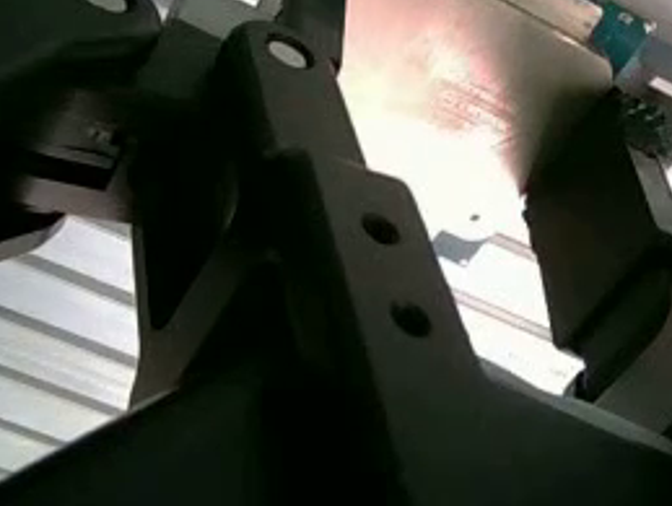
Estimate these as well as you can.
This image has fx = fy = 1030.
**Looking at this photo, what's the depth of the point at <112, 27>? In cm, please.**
10.1

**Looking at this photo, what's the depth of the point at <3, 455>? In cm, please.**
60.1

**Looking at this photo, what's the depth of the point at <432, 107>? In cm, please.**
15.1

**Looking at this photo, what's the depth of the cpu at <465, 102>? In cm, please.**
15.2

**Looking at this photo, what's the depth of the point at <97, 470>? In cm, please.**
6.7

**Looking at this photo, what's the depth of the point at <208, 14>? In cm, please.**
11.9

